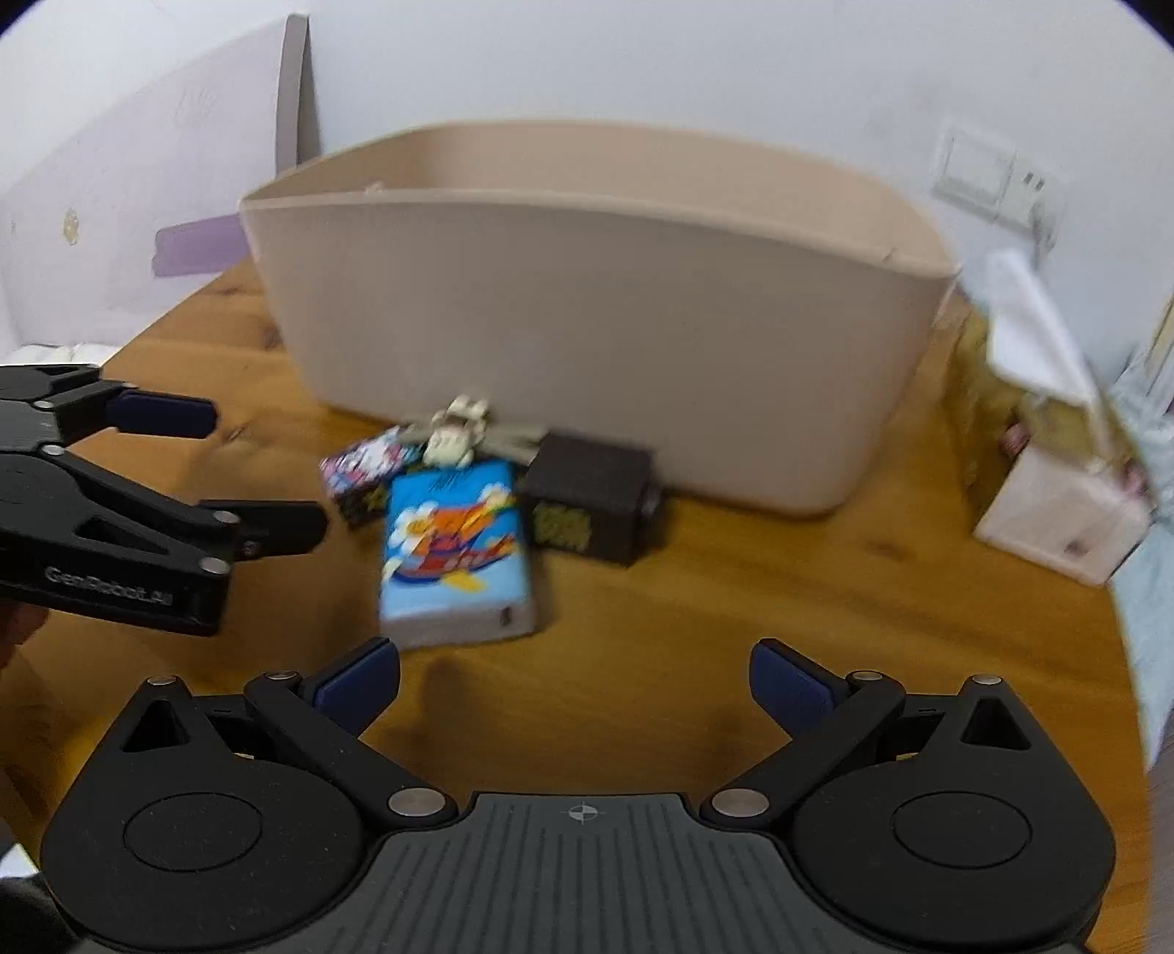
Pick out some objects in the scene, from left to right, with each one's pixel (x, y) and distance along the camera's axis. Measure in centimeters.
1. small colorful box: [356, 478]; 19.6 cm
2. small beige figurine: [453, 437]; 19.5 cm
3. small colorful box: [455, 570]; 17.0 cm
4. black box: [583, 496]; 18.1 cm
5. beige plastic bin: [753, 317]; 14.5 cm

